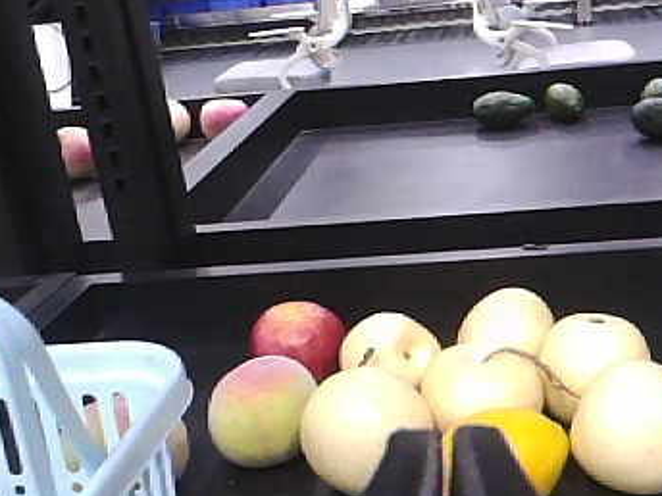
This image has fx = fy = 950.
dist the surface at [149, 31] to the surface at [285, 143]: 62.5 centimeters
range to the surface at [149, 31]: 90.4 centimeters
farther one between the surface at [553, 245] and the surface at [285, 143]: the surface at [285, 143]
